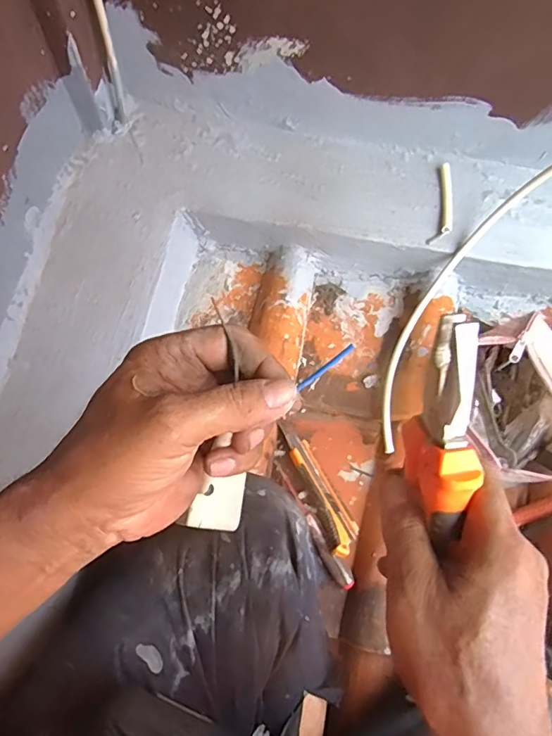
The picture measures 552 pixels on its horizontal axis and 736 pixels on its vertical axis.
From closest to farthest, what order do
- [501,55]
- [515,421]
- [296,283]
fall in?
[501,55], [515,421], [296,283]

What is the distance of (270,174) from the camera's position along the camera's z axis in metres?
0.606

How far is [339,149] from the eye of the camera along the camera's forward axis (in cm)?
61.5

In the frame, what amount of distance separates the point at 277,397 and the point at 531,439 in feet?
1.287

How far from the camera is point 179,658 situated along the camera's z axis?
0.395 m

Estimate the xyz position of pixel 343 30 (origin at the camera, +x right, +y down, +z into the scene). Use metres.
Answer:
(0.068, -0.338, 0.496)

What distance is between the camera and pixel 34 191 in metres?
0.538

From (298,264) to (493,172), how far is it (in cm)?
25.6

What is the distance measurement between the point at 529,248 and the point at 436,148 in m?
0.163

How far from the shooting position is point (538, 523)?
1.834 feet

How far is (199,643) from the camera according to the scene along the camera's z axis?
0.398 meters

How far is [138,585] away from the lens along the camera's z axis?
1.381 feet

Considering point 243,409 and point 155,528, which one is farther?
point 155,528

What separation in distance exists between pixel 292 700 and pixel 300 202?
0.518m

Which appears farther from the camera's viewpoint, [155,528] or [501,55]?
[501,55]

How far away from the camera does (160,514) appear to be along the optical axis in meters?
0.261

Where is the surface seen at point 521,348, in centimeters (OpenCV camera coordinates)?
(26.6, -2.1, 53.8)

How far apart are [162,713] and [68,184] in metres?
0.544

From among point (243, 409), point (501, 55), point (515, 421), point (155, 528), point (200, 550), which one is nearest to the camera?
point (243, 409)

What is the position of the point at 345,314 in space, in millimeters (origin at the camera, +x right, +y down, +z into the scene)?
(90, -69, 642)

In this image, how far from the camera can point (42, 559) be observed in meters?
0.247

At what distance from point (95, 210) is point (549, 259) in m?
0.537
